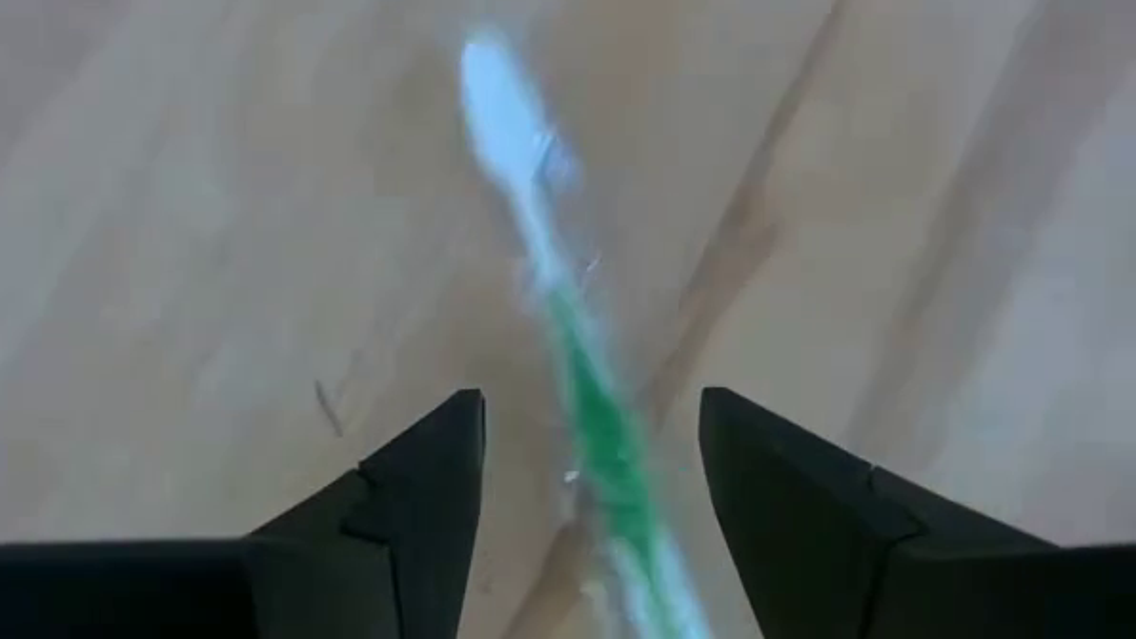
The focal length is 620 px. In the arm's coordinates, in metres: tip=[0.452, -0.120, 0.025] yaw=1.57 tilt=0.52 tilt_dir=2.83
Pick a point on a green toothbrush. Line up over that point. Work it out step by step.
Green toothbrush: at (582, 401)
Spot straight below the gripper: (557, 407)
Offset right in the image ≈ 0.005 m
Offset up in the image ≈ 0.002 m
Image right, in the arm's axes = (cos(yaw), sin(yaw)) = (cos(1.57), sin(1.57)) = (0.001, 1.000)
Image up, in the arm's axes = (-sin(yaw), cos(yaw)) = (-1.000, 0.001)
Move = offset right × image right + offset up × image up = 0.005 × (0.001, 1.000) + 0.002 × (-1.000, 0.001) = (-0.002, 0.005) m
Goal = tip + move = (0.452, -0.120) + (-0.002, 0.005) = (0.450, -0.115) m
Length of the move = √((-0.002)² + 0.005²) = 0.005 m
Lined up before moving (within 0.02 m)? 0.005 < 0.02, so yes
